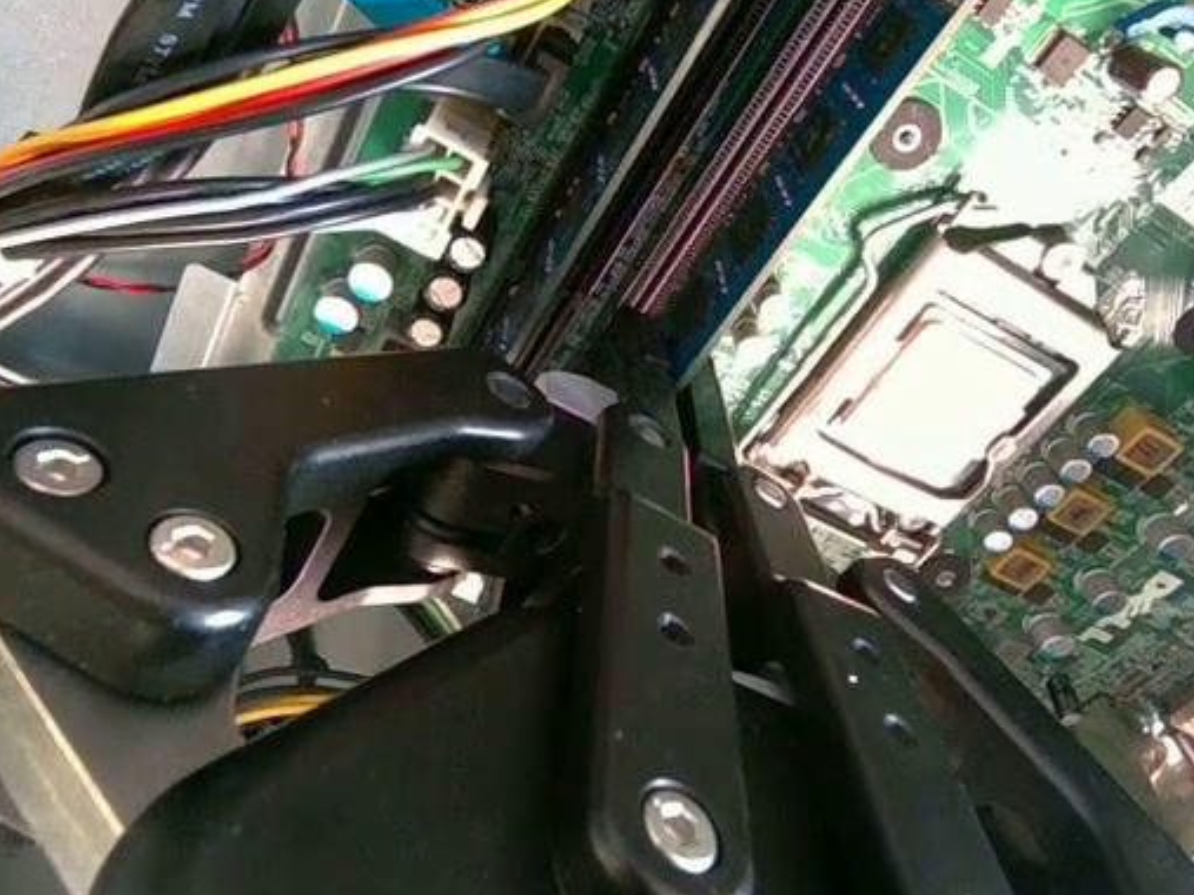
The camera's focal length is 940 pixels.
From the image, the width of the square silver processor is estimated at 0.055 metres.
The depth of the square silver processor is 0.176 metres.
